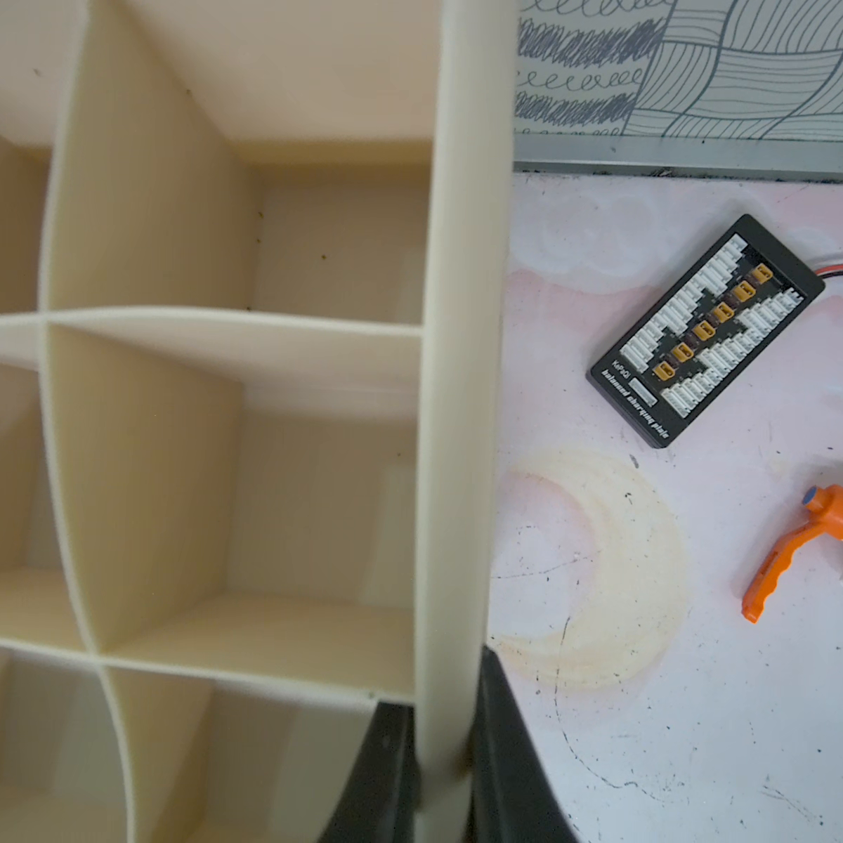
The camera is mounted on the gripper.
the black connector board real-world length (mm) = 144
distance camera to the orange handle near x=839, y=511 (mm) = 284
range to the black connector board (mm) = 307
